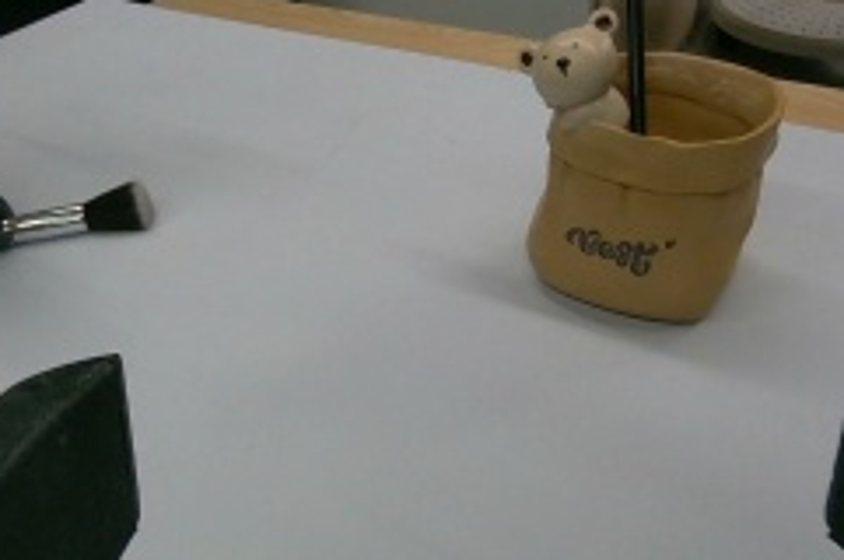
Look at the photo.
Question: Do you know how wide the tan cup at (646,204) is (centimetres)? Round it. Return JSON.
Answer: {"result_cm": 7}

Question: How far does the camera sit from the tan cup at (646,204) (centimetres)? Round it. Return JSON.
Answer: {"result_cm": 25}

